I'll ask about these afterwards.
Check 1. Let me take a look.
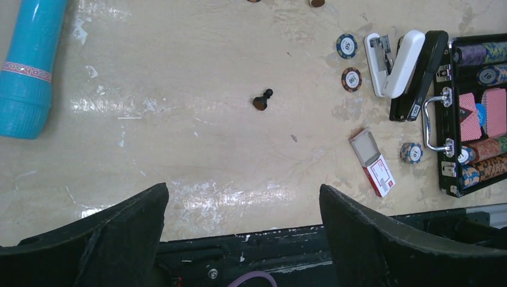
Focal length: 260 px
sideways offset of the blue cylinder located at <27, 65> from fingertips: 21.2 centimetres to the left
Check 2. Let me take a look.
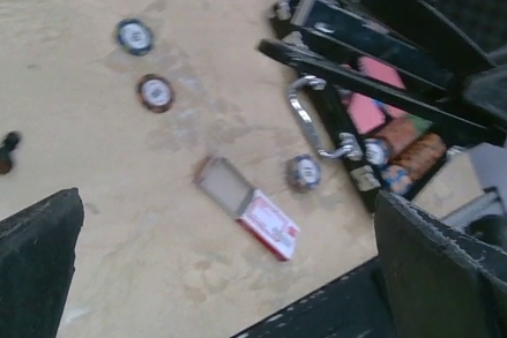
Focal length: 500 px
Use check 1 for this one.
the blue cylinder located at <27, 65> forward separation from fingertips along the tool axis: 13.9 centimetres
